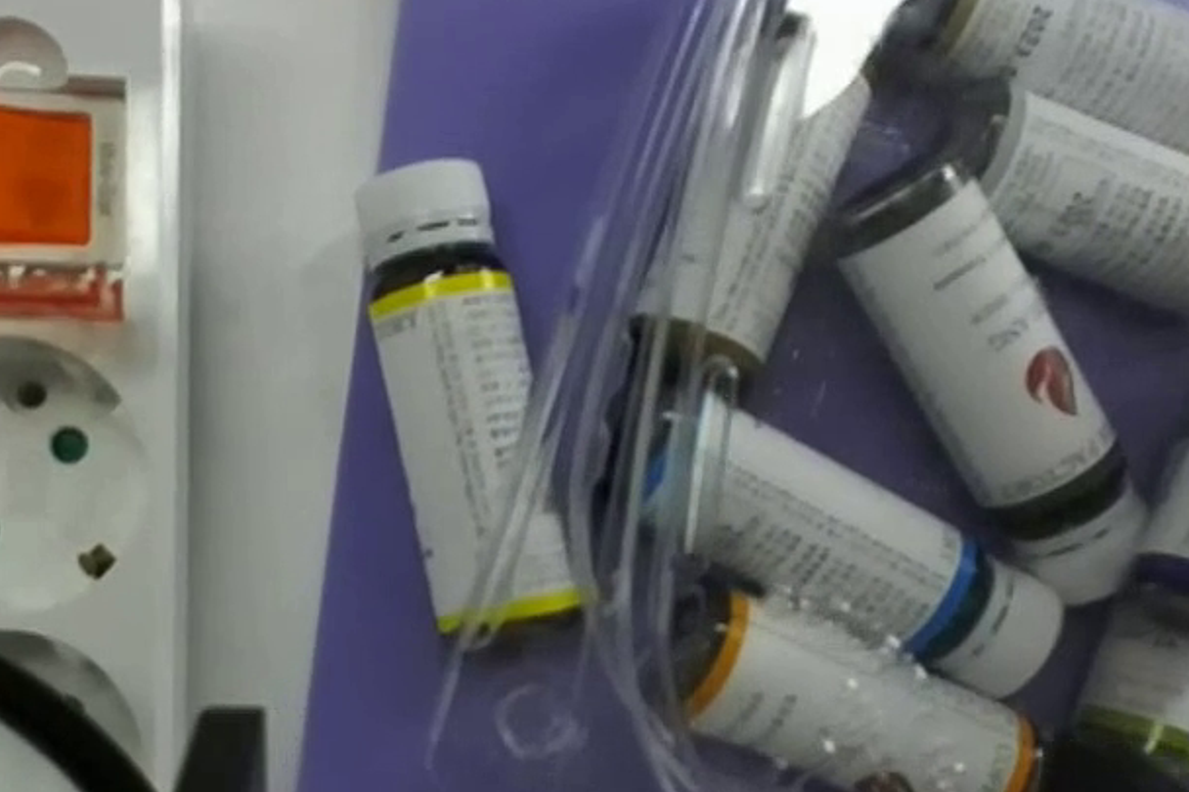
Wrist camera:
Operator: Which would a vertical shutter slit moving right-to-left across the frame expose last, the bottle at (446, 309) or the long white plastic power strip at (20, 407)?
Robot: the long white plastic power strip
Operator: If this photo were flipped vertically, top to bottom, would the bottle at (446, 309) be on the left or right side of the orange switch at (20, 153)?
Robot: right
